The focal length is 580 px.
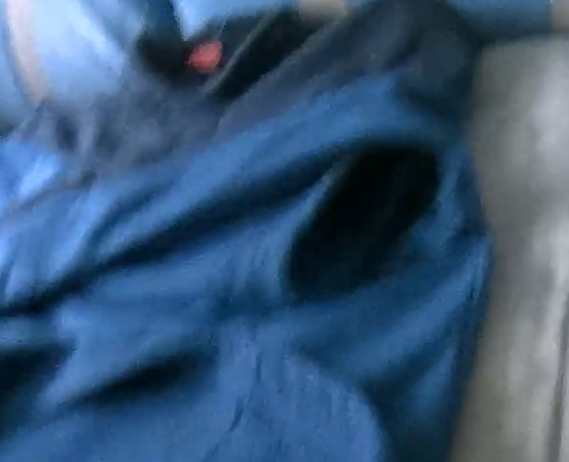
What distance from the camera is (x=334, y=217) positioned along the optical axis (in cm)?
30.8

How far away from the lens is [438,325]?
249mm

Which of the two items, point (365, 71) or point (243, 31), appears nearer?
point (365, 71)

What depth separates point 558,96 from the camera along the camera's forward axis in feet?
1.233

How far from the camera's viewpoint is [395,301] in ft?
0.904

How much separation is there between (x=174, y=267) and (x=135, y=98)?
27.6 cm

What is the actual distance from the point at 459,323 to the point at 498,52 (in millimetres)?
290

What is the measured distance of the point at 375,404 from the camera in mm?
227

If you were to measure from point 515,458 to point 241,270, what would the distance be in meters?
0.159

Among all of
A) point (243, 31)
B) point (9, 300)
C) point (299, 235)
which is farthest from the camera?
point (243, 31)

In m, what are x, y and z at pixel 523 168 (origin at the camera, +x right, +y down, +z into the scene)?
(0.145, -0.043, 0.340)

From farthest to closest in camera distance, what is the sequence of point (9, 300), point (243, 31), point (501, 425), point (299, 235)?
1. point (243, 31)
2. point (9, 300)
3. point (299, 235)
4. point (501, 425)

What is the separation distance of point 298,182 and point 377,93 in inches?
3.31

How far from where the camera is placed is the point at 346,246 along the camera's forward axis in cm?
30.4

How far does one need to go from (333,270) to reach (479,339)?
8.2cm

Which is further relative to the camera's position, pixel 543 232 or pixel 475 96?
pixel 475 96

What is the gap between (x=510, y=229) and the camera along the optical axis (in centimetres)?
30.7

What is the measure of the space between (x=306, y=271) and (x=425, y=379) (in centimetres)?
8.7

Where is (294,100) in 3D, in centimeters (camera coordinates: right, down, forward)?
(0.5, -9.7, 42.6)

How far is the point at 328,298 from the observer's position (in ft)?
0.940

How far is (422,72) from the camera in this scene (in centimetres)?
38.4

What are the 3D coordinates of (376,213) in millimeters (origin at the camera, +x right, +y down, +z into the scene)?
(49, -10, 314)
